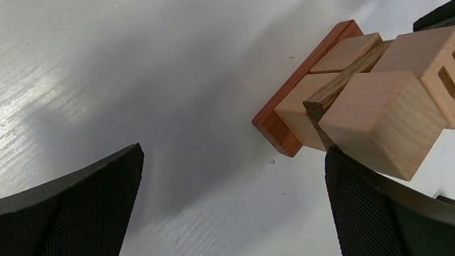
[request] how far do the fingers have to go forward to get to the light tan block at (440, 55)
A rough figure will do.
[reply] 1 cm
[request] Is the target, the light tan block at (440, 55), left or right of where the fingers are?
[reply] right
